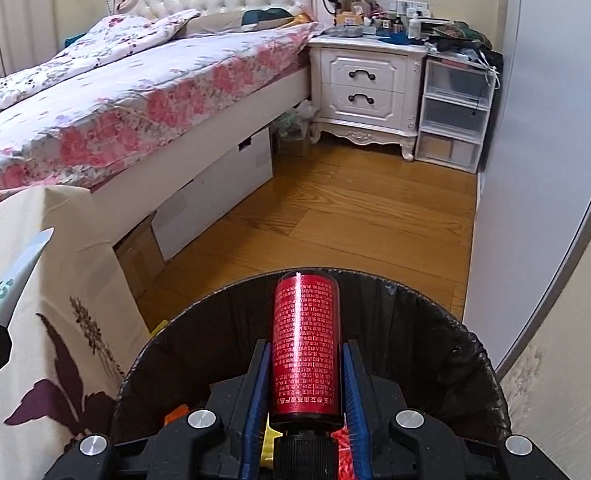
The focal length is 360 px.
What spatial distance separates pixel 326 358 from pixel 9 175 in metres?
0.733

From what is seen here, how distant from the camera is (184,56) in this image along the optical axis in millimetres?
1094

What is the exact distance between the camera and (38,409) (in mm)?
135

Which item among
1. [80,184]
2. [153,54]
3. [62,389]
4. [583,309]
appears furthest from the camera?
[153,54]

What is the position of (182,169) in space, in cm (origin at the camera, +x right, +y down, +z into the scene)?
(-34.0, -21.7, 103.7)

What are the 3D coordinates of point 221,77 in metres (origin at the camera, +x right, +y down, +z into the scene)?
(-0.239, -0.527, 1.064)

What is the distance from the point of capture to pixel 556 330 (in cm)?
26.6

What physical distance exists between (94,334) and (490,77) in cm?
160.7

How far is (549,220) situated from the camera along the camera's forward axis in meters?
0.372

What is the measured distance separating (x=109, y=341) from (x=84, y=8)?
3362 millimetres

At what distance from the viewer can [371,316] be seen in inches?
11.18

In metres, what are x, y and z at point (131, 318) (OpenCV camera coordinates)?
(-0.250, 0.116, 0.498)

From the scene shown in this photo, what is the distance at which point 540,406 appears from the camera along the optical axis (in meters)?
0.242

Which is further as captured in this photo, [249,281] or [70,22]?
[70,22]

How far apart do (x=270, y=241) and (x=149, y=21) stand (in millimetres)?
1847

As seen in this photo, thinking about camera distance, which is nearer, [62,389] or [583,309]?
[62,389]

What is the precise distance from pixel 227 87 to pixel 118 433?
1.114 m

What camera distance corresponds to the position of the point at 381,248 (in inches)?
46.00

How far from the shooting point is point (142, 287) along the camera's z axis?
1.050 m

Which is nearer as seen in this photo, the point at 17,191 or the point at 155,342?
the point at 155,342

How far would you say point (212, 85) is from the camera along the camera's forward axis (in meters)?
1.036

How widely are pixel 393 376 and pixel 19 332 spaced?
11.28 inches

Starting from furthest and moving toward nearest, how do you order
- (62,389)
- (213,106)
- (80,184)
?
(213,106) → (80,184) → (62,389)
